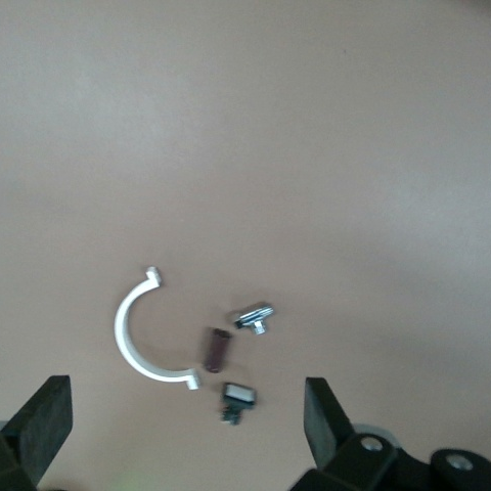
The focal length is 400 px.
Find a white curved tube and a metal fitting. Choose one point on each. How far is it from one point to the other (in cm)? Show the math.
White curved tube: pixel (142, 365), depth ≈ 61.8 cm
Metal fitting: pixel (252, 317), depth ≈ 58.6 cm
Difference in the image plane ≈ 18.6 cm
Depth difference = 61.8 - 58.6 = 3.2 cm
Distance = √(difference in the image plane² + depth difference²) = √(18.6² + 3.2²) = 18.9 cm
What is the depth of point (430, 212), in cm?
55.5
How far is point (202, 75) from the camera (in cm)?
54.7
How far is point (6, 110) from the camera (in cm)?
57.8
